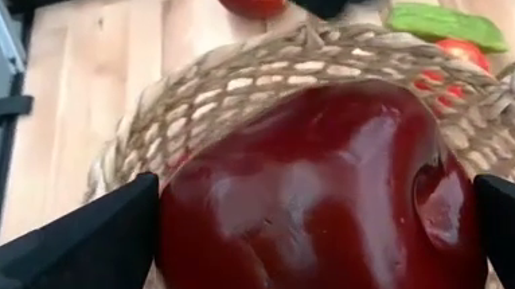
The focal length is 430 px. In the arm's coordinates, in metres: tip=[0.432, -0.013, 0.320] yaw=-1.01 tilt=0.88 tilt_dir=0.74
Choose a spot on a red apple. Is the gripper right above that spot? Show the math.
Red apple: pixel (322, 258)
Spot straight below the gripper: (323, 189)
Error right in the picture ≈ 0.002 m
Error up in the picture ≈ -0.021 m
Picture right, in the arm's axes = (cos(yaw), sin(yaw)) = (cos(-1.01), sin(-1.01)) = (0.532, -0.847)
Picture up, in the arm's axes = (-sin(yaw), cos(yaw)) = (0.847, 0.532)
Move = error right × picture right + error up × picture up = 0.002 × (0.532, -0.847) + (-0.021) × (0.847, 0.532) = (-0.017, -0.013) m
Target = tip + move = (0.432, -0.013) + (-0.017, -0.013) = (0.415, -0.026) m
Distance to move = √((-0.017)² + (-0.013)²) = 0.021 m
Lined up (within 0.02 m)? 0.021 ≥ 0.02, so no
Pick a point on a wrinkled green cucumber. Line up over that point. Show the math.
Wrinkled green cucumber: pixel (436, 23)
Spot straight below the gripper: (323, 189)
Error right in the picture ≈ 0.097 m
Error up in the picture ≈ 0.270 m
Picture right, in the arm's axes = (cos(yaw), sin(yaw)) = (cos(-1.01), sin(-1.01)) = (0.532, -0.847)
Picture up, in the arm's axes = (-sin(yaw), cos(yaw)) = (0.847, 0.532)
Move = error right × picture right + error up × picture up = 0.097 × (0.532, -0.847) + 0.270 × (0.847, 0.532) = (0.280, 0.061) m
Target = tip + move = (0.432, -0.013) + (0.280, 0.061) = (0.712, 0.048) m
Distance to move = √(0.280² + 0.061²) = 0.287 m
Lined up already (within 0.02 m)? 0.287 ≥ 0.02, so no
